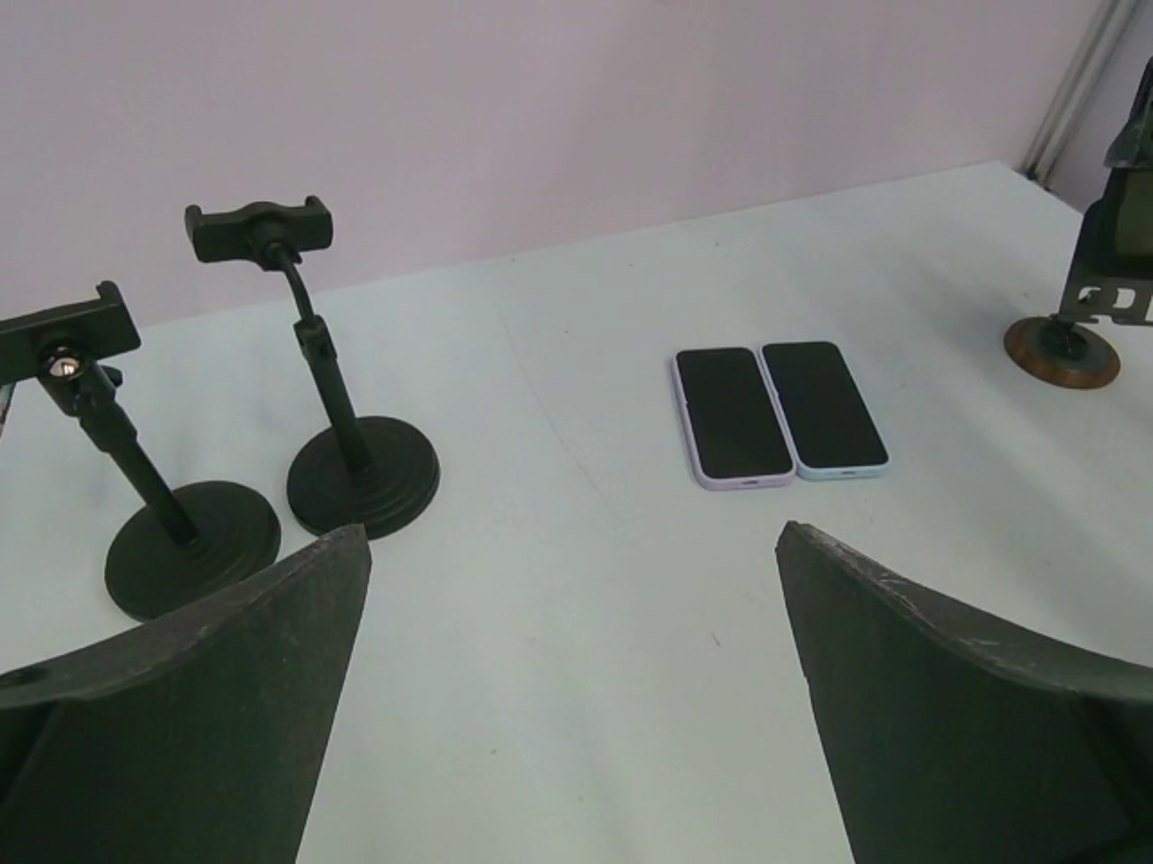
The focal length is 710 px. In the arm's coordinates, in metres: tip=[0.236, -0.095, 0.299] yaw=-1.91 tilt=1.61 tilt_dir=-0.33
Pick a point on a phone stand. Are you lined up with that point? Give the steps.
Phone stand: pixel (370, 468)
Spot straight below the gripper: (588, 845)
Offset right in the picture ~ -0.160 m
Offset up in the picture ~ 0.244 m
Picture right, in the arm's axes = (cos(yaw), sin(yaw)) = (cos(-1.91), sin(-1.91)) = (-0.333, -0.943)
Picture up, in the arm's axes = (-sin(yaw), cos(yaw)) = (0.943, -0.333)
Move = offset right * picture right + offset up * picture up = -0.160 * (-0.333, -0.943) + 0.244 * (0.943, -0.333) = (0.283, 0.070) m
Target = tip + move = (0.236, -0.095) + (0.283, 0.070) = (0.519, -0.025) m
Length of the move = sqrt(0.283**2 + 0.070**2) = 0.292 m
Lined up (within 0.02 m)? 0.292 >= 0.02, so no
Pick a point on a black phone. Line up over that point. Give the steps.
Black phone: pixel (838, 441)
Spot straight below the gripper: (588, 845)
Offset right in the picture ~ 0.198 m
Offset up in the picture ~ 0.279 m
Picture right, in the arm's axes = (cos(yaw), sin(yaw)) = (cos(-1.91), sin(-1.91)) = (-0.333, -0.943)
Picture up, in the arm's axes = (-sin(yaw), cos(yaw)) = (0.943, -0.333)
Move = offset right * picture right + offset up * picture up = 0.198 * (-0.333, -0.943) + 0.279 * (0.943, -0.333) = (0.197, -0.280) m
Target = tip + move = (0.236, -0.095) + (0.197, -0.280) = (0.433, -0.375) m
Length of the move = sqrt(0.197**2 + (-0.280)**2) = 0.342 m
Lined up before moving (within 0.02 m)? 0.342 >= 0.02, so no
